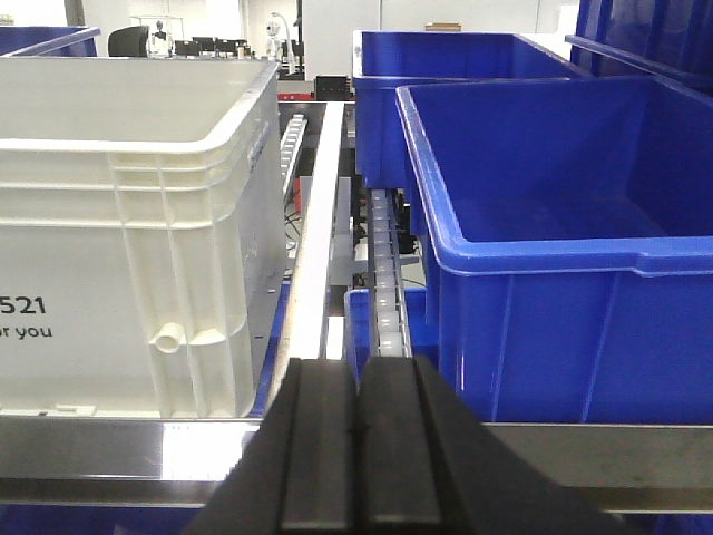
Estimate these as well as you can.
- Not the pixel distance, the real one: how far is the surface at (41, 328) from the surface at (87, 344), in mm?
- About 33 millimetres apart.
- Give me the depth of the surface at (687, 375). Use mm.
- Close to 387 millimetres.
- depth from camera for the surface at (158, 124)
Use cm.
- 59.4 centimetres from the camera.
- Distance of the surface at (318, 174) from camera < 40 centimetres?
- Nope.
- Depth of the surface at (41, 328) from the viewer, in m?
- It's roughly 0.395 metres from the lens.
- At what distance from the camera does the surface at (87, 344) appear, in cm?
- Roughly 39.9 centimetres from the viewpoint.
